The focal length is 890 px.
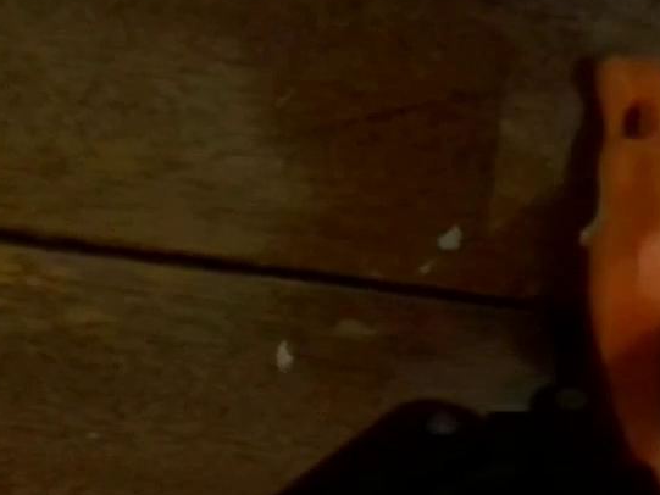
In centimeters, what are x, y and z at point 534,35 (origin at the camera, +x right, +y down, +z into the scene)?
(3.8, -3.9, 16.1)

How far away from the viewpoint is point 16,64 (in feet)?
0.547

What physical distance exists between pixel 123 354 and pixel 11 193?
1.41 inches

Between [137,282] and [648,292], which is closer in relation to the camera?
[648,292]

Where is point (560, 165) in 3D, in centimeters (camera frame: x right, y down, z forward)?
(4.4, -1.6, 16.7)

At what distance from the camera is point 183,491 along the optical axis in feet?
0.609

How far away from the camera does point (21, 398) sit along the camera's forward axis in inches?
7.17

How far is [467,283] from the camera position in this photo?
173mm

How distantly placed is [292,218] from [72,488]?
0.070 m

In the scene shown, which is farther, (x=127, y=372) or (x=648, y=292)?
(x=127, y=372)

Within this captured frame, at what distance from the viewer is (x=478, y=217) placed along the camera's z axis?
0.170 meters

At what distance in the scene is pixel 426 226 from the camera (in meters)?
0.171

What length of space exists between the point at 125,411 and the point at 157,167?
0.161 feet

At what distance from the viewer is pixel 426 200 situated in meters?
0.169

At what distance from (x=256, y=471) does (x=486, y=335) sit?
2.12 inches

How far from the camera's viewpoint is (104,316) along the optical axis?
17.8 cm

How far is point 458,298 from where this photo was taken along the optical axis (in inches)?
6.86

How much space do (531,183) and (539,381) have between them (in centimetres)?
4.1

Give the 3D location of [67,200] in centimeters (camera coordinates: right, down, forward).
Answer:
(-4.7, -0.8, 17.2)

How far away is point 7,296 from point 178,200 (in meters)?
0.037
